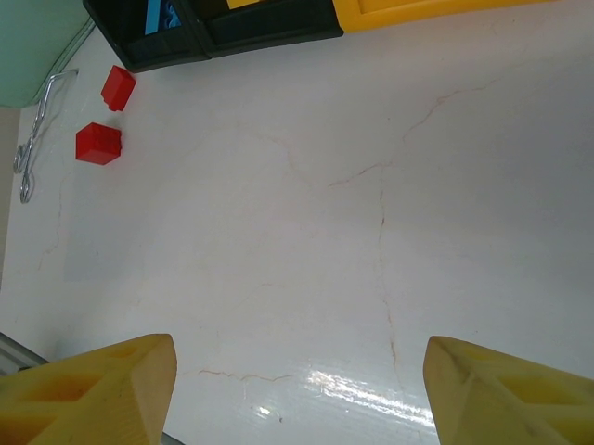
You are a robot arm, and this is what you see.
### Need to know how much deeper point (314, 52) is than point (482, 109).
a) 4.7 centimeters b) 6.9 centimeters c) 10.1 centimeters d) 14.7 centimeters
b

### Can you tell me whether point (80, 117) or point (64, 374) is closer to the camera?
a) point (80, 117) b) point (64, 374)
b

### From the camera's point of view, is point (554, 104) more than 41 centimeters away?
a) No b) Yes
a

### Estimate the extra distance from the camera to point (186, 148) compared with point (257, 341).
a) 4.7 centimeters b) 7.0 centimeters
b

